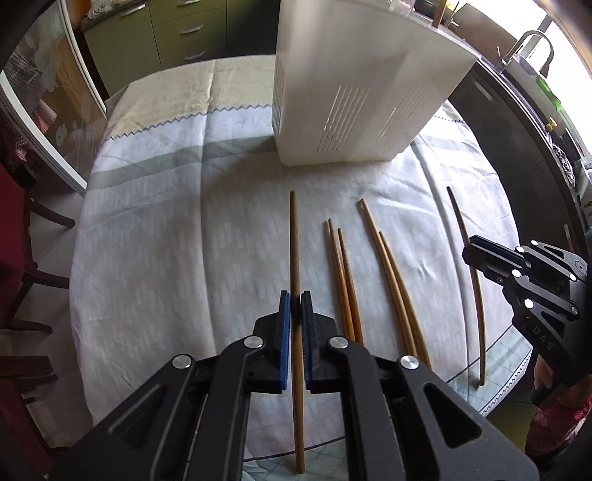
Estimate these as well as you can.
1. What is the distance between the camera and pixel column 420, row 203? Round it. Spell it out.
twenty-two centimetres
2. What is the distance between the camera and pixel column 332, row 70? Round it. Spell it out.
ten centimetres
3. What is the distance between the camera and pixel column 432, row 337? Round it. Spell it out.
seventeen centimetres
